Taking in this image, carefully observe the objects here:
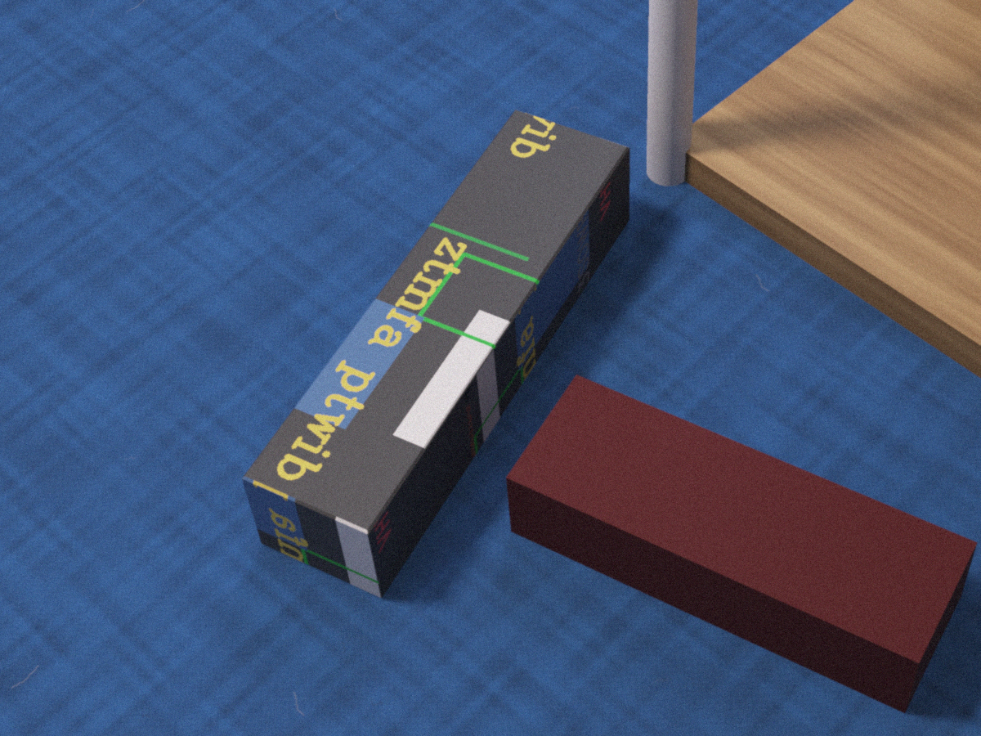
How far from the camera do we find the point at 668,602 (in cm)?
53.3

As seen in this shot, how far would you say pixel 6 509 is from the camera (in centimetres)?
57.0

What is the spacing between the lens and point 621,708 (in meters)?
0.51

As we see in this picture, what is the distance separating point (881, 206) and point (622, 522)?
16.9 cm

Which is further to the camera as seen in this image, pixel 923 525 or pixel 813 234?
pixel 813 234

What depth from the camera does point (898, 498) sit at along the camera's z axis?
552 millimetres

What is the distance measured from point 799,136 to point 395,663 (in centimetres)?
24.7

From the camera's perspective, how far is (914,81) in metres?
0.65

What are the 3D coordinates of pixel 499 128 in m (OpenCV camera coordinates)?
(0.003, -0.091, 0.666)

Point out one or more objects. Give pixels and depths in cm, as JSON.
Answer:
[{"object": "block", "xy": [741, 540], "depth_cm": 51.1}]

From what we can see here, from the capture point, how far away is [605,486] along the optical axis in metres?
0.53

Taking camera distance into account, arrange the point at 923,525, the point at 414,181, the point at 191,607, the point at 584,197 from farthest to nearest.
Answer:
the point at 414,181, the point at 584,197, the point at 191,607, the point at 923,525

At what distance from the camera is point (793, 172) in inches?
24.48

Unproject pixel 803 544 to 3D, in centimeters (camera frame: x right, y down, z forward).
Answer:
(9.1, 5.1, 50.9)

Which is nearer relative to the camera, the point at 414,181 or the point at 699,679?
the point at 699,679

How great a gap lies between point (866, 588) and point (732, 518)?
1.73 inches

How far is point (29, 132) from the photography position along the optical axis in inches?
26.76

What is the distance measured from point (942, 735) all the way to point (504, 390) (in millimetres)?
176
